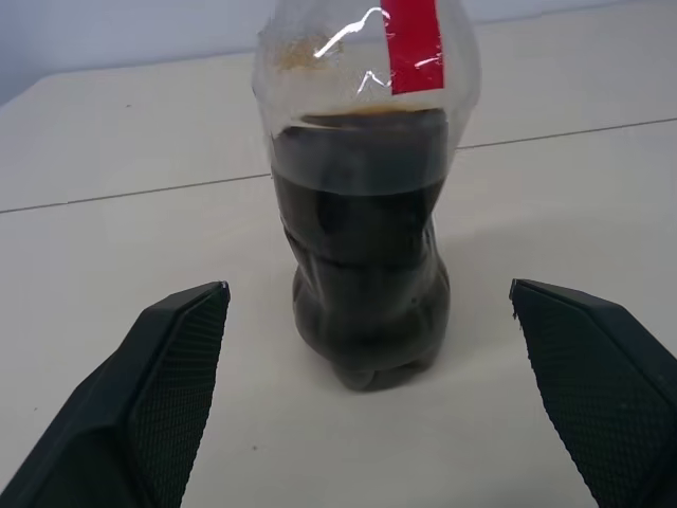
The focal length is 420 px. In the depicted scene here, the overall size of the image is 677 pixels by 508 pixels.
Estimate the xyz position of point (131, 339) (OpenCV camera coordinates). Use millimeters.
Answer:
(-34, 14, 69)

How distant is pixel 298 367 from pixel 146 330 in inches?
3.92

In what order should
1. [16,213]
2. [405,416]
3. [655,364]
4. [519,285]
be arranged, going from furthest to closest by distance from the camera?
1. [16,213]
2. [405,416]
3. [519,285]
4. [655,364]

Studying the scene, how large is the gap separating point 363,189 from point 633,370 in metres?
0.063

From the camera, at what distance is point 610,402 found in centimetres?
6.7

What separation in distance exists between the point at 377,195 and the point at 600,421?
0.063 m

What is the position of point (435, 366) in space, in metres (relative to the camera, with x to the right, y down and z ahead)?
(0.037, 0.043, 0.161)

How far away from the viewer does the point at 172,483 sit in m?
0.067

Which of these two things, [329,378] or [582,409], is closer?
[582,409]

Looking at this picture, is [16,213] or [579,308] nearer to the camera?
[579,308]

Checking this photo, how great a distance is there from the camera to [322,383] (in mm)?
159

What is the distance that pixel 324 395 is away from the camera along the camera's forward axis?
15.6 centimetres

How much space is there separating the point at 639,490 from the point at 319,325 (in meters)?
0.096

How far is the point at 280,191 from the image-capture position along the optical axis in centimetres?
11.5

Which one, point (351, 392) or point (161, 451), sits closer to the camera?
point (161, 451)

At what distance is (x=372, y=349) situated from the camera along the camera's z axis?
13.9 cm

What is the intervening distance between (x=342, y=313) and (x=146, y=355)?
0.247ft

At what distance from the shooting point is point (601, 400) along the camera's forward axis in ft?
0.228

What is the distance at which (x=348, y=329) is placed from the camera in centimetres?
13.6

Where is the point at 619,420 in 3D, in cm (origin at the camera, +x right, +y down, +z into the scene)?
(4.4, 2.6, 6.5)

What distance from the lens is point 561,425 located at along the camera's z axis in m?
0.081

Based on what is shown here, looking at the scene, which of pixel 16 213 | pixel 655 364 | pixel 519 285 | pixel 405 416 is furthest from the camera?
pixel 16 213
